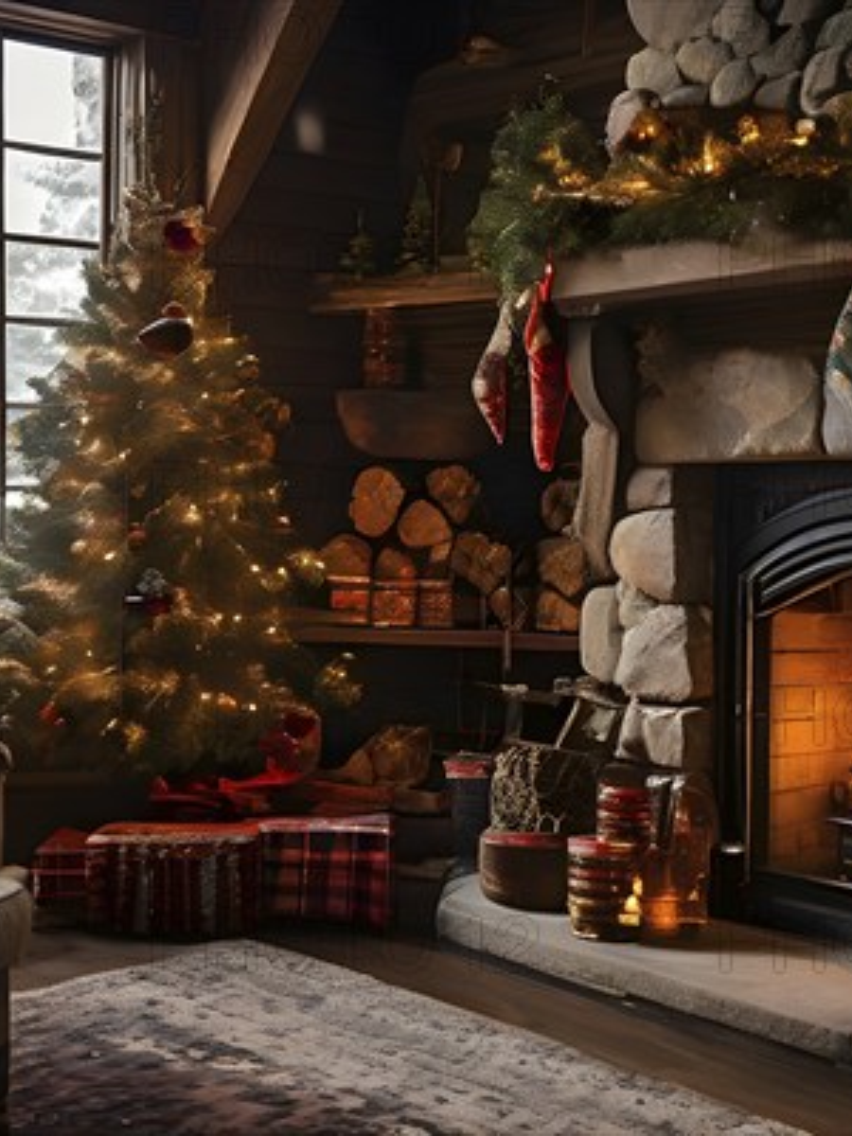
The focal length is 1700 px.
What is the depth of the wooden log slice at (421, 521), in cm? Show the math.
Endpoints: (396, 527), (452, 527)
Physical span: about 17.2 cm
Apparent span = 452 - 396 = 56 px
Depth = focal length * physical span / apparent span = 1700 * 17.2 / 56 = 522.1 cm
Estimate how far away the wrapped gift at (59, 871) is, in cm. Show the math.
Endpoints: (59, 828), (59, 905)
Physical span: about 19.7 cm
Apparent span = 905 - 828 = 77 px
Depth = focal length * physical span / apparent span = 1700 * 19.7 / 77 = 434.9 cm
